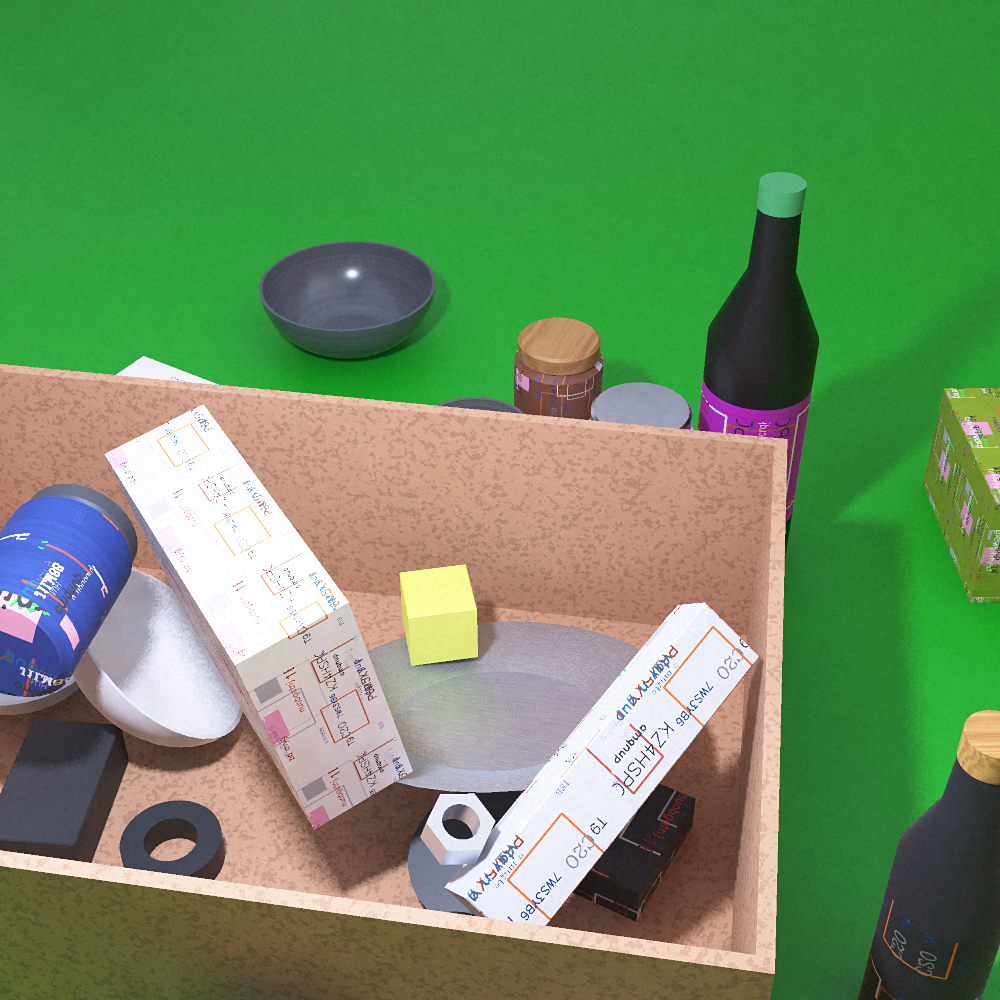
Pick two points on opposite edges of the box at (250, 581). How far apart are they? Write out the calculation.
Physical span: about 24.3 cm
Edges: (157, 427), (376, 791)
Span in pixels = sqrt((376 - 157)^2 + (791 - 427)^2) = 425 px
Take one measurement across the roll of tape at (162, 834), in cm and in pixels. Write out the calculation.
Physical span: about 6.2 cm
Edges: (124, 829), (223, 843)
Span in pixels = sqrt((223 - 124)^2 + (843 - 829)^2) = 100 px
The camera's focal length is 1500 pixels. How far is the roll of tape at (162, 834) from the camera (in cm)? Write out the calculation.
Depth = focal length * physical span / span in pixels = 1500 * 6.2 / 100 = 93.0 cm
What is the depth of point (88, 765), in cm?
92.1
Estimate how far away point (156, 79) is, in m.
1.83
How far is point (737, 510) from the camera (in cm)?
99.5
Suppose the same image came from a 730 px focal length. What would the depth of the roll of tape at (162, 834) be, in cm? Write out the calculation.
Depth = focal length * physical span / span in pixels = 730 * 6.2 / 100 = 45.3 cm
